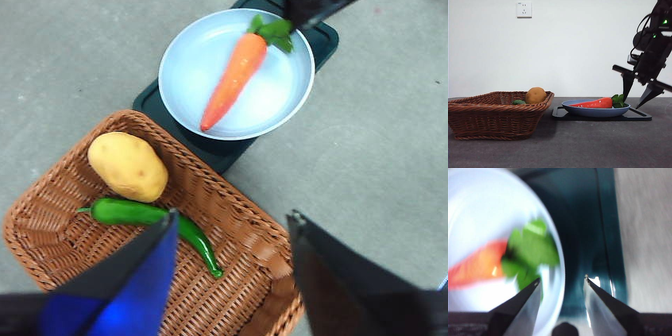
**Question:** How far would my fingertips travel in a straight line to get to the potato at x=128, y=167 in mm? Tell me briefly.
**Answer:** Distance is 269 millimeters.

